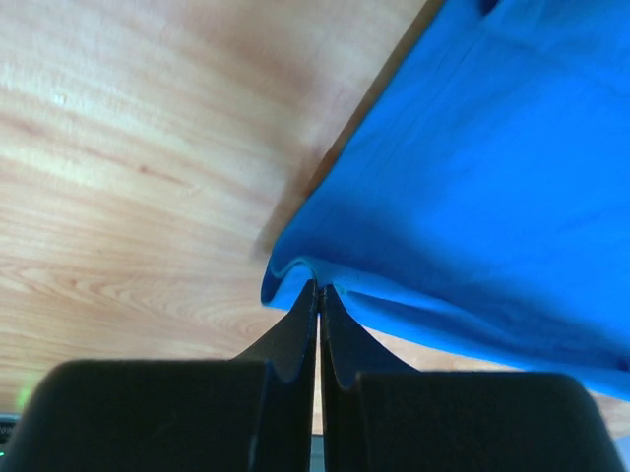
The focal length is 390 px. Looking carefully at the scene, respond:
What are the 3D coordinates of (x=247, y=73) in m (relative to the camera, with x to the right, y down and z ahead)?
(-0.025, -0.056, 0.129)

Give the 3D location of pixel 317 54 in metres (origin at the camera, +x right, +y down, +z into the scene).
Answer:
(-0.001, -0.062, 0.128)

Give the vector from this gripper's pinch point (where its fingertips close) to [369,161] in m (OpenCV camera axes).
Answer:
(0.021, -0.052, 0.010)

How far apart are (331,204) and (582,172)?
0.386 feet

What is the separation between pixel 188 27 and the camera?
11.6 cm

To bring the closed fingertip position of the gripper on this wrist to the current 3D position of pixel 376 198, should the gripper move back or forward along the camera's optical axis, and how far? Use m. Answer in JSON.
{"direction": "forward", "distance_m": 0.021}

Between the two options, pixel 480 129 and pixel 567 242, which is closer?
pixel 480 129

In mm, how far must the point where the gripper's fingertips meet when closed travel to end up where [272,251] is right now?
51

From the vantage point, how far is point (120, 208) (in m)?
0.160

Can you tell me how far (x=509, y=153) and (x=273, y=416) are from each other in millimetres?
162

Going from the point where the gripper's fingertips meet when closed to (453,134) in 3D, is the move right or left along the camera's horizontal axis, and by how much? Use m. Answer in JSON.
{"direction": "right", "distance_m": 0.054}

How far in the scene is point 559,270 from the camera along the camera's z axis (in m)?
0.232

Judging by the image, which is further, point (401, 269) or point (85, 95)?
point (401, 269)

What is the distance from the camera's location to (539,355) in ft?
0.954

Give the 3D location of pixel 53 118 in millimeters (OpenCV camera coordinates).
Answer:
(-91, -41, 129)

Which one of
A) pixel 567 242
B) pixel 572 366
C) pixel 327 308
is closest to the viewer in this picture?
pixel 327 308

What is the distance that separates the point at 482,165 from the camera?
0.549ft

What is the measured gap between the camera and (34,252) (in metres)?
0.170

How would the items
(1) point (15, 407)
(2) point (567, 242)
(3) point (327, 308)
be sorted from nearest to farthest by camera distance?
(3) point (327, 308)
(2) point (567, 242)
(1) point (15, 407)

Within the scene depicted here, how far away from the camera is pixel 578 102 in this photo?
0.150 metres

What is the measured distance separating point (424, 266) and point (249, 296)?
97mm

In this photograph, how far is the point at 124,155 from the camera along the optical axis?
0.470ft

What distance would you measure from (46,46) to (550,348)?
34.5cm

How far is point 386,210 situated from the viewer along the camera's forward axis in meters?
0.174

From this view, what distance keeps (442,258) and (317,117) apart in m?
0.104

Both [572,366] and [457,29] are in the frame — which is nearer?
[457,29]
